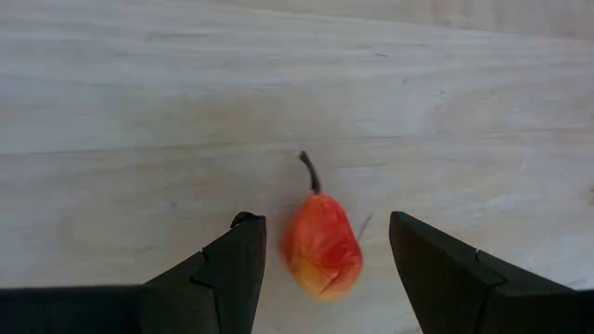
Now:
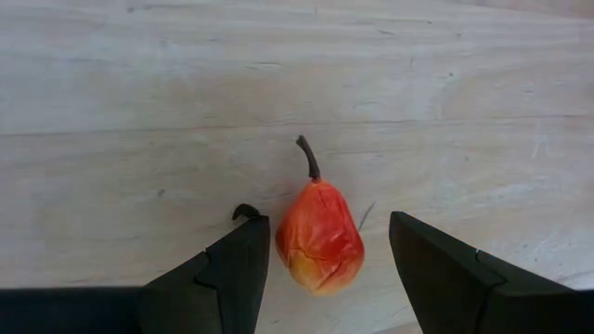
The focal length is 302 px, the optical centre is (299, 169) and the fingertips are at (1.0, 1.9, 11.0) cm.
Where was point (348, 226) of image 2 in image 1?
[348, 235]
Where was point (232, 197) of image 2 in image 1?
[239, 208]
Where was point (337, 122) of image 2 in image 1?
[336, 138]
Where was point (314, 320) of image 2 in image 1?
[317, 325]
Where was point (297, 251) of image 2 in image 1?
[300, 259]
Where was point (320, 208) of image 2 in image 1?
[321, 218]
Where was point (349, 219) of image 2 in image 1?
[348, 229]
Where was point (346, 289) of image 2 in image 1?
[347, 294]
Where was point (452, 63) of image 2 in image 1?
[443, 82]
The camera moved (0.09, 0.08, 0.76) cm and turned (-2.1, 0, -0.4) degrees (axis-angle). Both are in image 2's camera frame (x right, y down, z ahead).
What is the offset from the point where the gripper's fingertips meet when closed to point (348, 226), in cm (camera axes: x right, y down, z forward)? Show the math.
Same point in image 1: (348, 235)
Lens distortion: small
With the camera's turn undone = (348, 235) rotated by (2.1, 0, 0.4) degrees = (347, 224)
Parallax in y = 224 - 226 = -2 px, too small to triangulate
Estimated depth ~ 9.7 cm
Right of the camera = (x - centre x) * depth / focal length = (348 - 299) * 9.7 / 302 = 1.6 cm
Down from the camera = (y - centre y) * depth / focal length = (226 - 169) * 9.7 / 302 = 1.8 cm
From the fingertips = (right, down, depth) - fingertips = (1.6, 1.8, 9.7) - (1.0, 1.9, 11.0) = (0.6, -0.1, -1.3) cm
Would closing now pinch that exact spot? yes
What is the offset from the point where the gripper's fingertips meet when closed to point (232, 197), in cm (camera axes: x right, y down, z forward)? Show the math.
Same point in image 1: (239, 208)
Lens distortion: small
With the camera's turn undone = (239, 208) rotated by (2.1, 0, 0.4) degrees = (239, 196)
Parallax in x = 239 - 232 = 7 px, too small to triangulate
Estimated depth ~ 10.2 cm
Right of the camera = (x - centre x) * depth / focal length = (232 - 299) * 10.2 / 302 = -2.3 cm
Down from the camera = (y - centre y) * depth / focal length = (197 - 169) * 10.2 / 302 = 0.9 cm
From the fingertips = (right, down, depth) - fingertips = (-2.3, 0.9, 10.2) - (1.0, 1.9, 11.0) = (-3.3, -1.0, -0.8) cm
Would closing now pinch that exact spot? maybe
